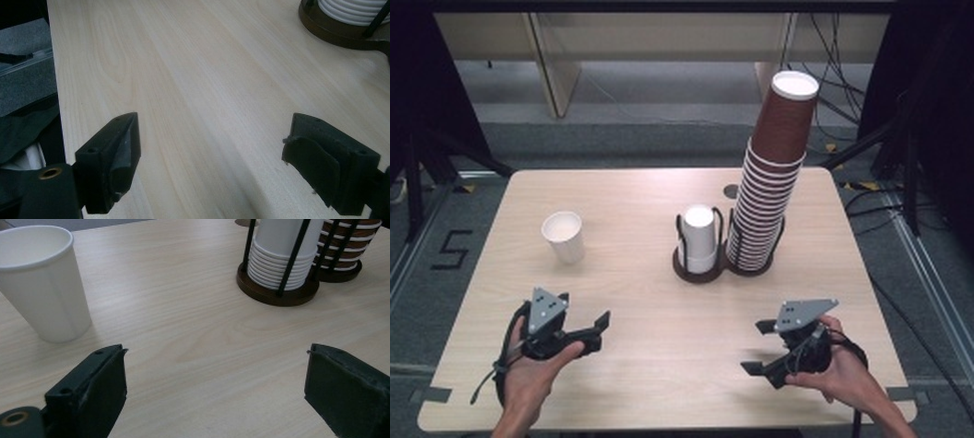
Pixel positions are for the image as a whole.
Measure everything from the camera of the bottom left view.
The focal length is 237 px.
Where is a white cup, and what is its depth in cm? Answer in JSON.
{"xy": [34, 280], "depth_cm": 18.0}
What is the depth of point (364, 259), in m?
0.38
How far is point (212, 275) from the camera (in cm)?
33.1
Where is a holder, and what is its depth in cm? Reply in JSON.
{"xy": [281, 297], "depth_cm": 28.1}
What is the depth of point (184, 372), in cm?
21.6
